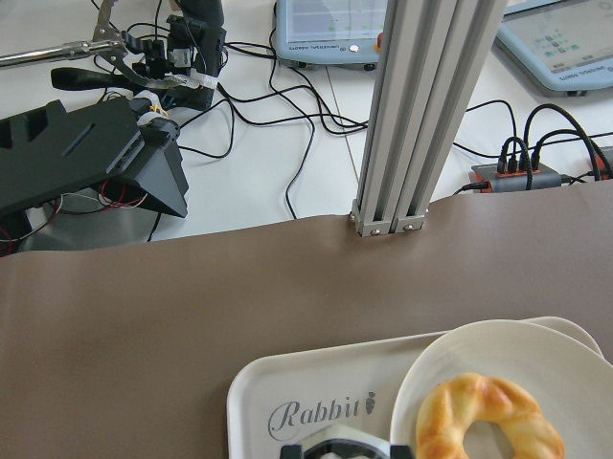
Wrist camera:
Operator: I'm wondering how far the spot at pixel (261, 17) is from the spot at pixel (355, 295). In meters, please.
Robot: 0.615 meters
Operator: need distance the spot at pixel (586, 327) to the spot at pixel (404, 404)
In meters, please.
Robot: 0.184 meters
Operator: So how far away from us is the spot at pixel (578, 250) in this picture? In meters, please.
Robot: 0.425 meters
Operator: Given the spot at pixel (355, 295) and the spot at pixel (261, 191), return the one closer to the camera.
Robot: the spot at pixel (355, 295)
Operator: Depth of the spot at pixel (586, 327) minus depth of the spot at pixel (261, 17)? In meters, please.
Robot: -0.422 meters
